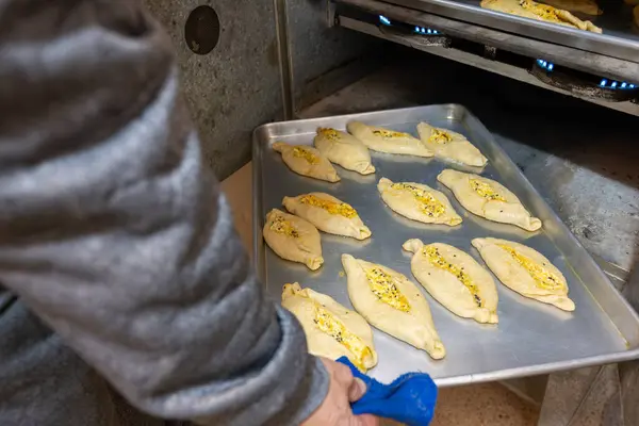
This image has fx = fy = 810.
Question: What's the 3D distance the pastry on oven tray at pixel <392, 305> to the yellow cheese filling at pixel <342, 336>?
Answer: 7.6cm

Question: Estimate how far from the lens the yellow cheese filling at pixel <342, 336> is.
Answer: 88.9cm

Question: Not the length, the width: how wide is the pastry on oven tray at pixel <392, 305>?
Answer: 6.6cm

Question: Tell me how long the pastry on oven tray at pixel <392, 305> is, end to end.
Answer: 16.2cm

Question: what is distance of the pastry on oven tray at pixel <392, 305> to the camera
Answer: 92.7cm

